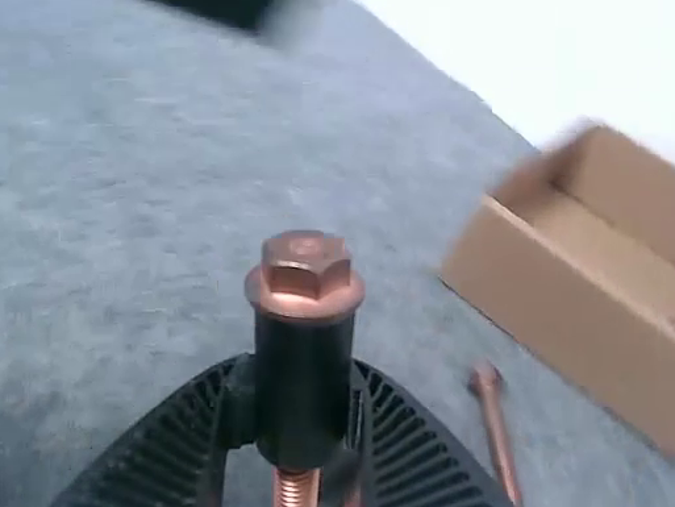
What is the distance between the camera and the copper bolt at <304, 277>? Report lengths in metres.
Its depth is about 0.106m.
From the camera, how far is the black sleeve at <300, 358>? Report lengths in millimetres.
I'd say 110mm.
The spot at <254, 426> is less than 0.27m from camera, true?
Yes
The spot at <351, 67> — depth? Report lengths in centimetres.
Roughly 52.9cm from the viewpoint.
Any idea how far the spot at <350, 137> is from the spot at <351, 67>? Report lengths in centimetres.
Just about 10.7cm.
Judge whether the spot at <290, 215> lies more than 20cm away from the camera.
Yes
